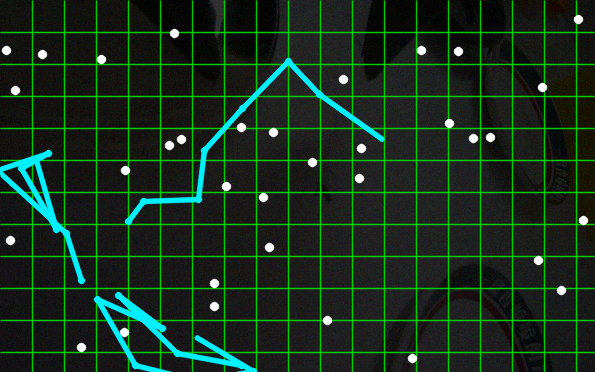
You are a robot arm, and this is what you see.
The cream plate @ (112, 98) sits 0.081 m from the camera.
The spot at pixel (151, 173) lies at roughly 0.082 m from the camera.
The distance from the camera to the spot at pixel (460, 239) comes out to 0.162 m.
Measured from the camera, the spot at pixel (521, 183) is 0.226 m away.
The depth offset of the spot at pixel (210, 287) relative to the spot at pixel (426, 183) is -0.071 m.
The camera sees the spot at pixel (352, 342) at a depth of 0.106 m.
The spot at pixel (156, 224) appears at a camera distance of 0.079 m.
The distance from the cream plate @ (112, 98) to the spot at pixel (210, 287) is 0.079 m.
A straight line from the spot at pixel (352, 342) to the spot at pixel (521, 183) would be 0.260 m long.
